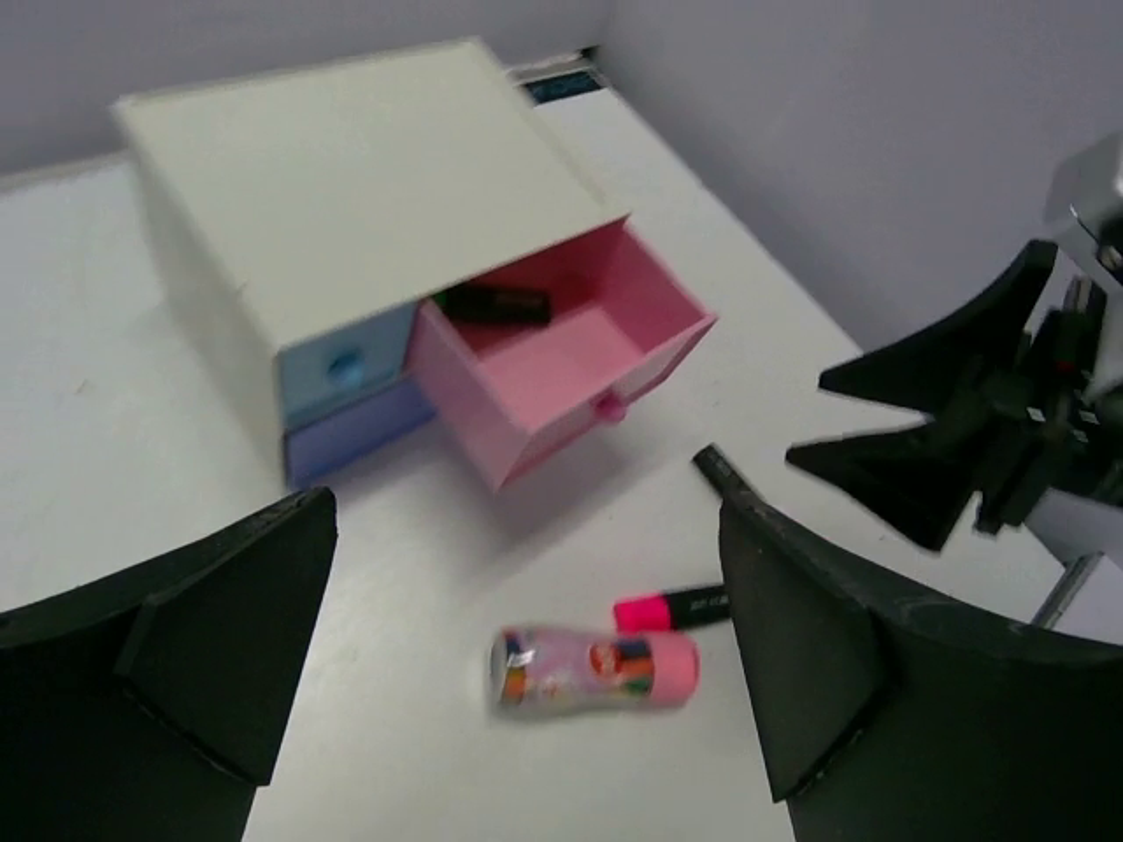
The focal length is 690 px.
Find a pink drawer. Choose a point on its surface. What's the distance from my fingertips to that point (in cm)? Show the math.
Where the fingertips would meet: at (523, 505), depth: about 14.9 cm
Pink drawer: at (615, 288), depth: about 45.7 cm
Forward = object depth - fingertip depth = 45.7 - 14.9 = 30.8 cm
Right of the fingertips: about 4.9 cm
Down from the fingertips: about -10.9 cm
Straight-line distance = sqrt(forward^2 + right^2 + down^2) = sqrt(30.8^2 + 4.9^2 + (-10.9)^2) = 33.0 cm
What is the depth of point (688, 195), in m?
0.707
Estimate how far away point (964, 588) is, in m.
0.567
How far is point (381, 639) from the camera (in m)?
0.413
